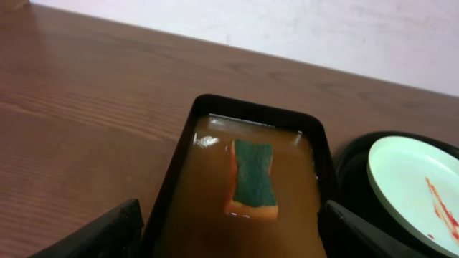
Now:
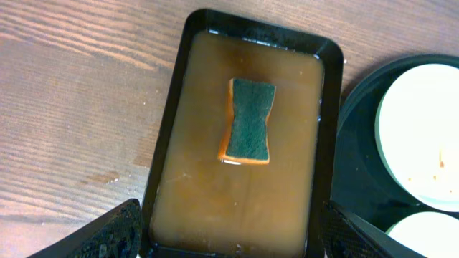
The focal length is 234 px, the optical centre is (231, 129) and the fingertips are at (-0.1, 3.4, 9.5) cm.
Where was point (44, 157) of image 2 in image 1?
[27, 213]
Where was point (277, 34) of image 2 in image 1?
[267, 114]
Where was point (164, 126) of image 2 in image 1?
[168, 179]
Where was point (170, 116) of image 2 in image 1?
[175, 171]
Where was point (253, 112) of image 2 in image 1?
[255, 165]
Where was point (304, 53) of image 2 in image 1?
[290, 130]
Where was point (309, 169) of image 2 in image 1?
[316, 221]
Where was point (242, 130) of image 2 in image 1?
[247, 179]
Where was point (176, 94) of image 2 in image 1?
[182, 155]
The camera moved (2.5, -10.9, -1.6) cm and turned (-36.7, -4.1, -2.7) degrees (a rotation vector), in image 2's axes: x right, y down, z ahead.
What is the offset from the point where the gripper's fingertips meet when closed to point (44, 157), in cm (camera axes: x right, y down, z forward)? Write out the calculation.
In image 1: (27, 213)
Lens distortion: small
With the camera's turn undone = (27, 213) rotated by (36.7, 4.1, 2.7) degrees = (55, 48)
Parallax in y = 48 − 157 = -109 px
Pixels from centre = 48 − 129 = -81 px
Depth = (focal length × move down − pixels from centre × move ahead) / parallax = (234 × (-10.9) − (-81) × (-1.6)) / (-109) = (-2550.6 − 129.6) / (-109) = -2680.2 / (-109) = 24.6 cm
Right of the camera ≈ -20.0 cm
Down from the camera ≈ 3.0 cm
From the fingertips = (right, down, depth) − fingertips = (-20.0, 3.0, 24.6) − (-0.1, 3.4, 9.5) = (-19.9, -0.4, 15.1) cm
Between the fingers? no
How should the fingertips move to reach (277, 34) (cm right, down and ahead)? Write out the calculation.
In image 1: (267, 114)
Lens distortion: small
With the camera's turn undone = (267, 114) rotated by (36.7, 4.1, 2.7) degrees = (304, -69)
Parallax in y = -69 − 34 = -103 px
Pixels from centre = -69 − 129 = -198 px
Depth = (focal length × move down − pixels from centre × move ahead) / parallax = (234 × (-10.9) − (-198) × (-1.6)) / (-103) = (-2550.6 − 316.8) / (-103) = -2867.4 / (-103) = 27.8 cm
Right of the camera ≈ 5.5 cm
Down from the camera ≈ -11.5 cm
From the fingertips = (right, down, depth) − fingertips = (5.5, -11.5, 27.8) − (-0.1, 3.4, 9.5) = (5.6, -14.9, 18.3) cm
Between the fingers? no
